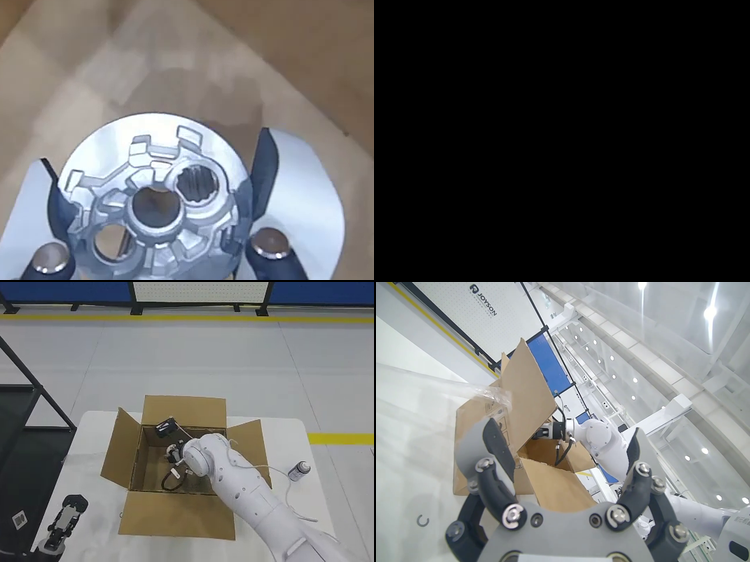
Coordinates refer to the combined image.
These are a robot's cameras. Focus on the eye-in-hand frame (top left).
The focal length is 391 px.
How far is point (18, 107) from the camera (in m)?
0.216
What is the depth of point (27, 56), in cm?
21.1
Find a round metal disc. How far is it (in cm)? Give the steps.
Pixel: (150, 220)
Edge pixels: (73, 219), (251, 194)
Size in the image = √((251 - 73)² + (219 - 194)²) = 180 px
Physical size ≈ 4.8 cm
Depth = focal length × physical size / size in the image = 391 × 4.8 / 180 = 10.4 cm
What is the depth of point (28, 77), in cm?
21.3
